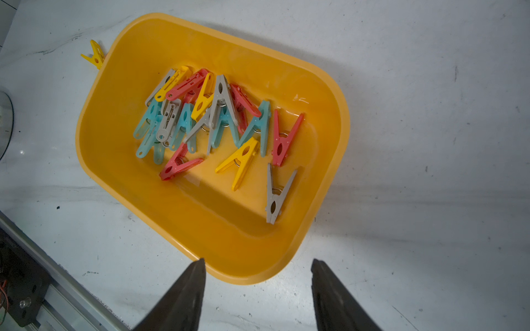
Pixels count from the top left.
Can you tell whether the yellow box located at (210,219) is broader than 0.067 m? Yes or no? yes
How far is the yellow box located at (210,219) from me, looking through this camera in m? Estimated at 0.201 m.
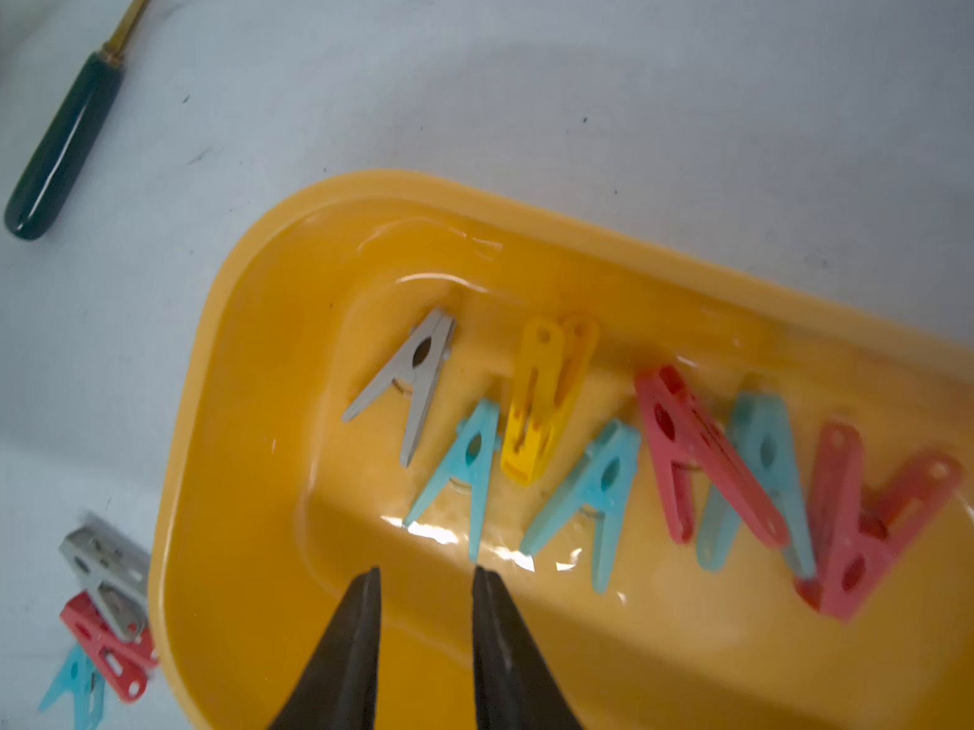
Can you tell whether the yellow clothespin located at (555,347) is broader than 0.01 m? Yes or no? yes
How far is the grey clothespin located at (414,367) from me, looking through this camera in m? Estimated at 0.155 m.
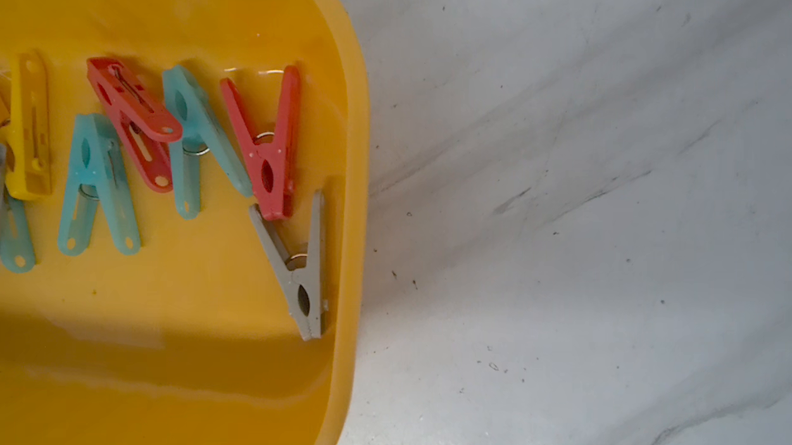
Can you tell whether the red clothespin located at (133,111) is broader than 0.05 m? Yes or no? no
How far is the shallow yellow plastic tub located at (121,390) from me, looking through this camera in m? Estimated at 0.192 m.
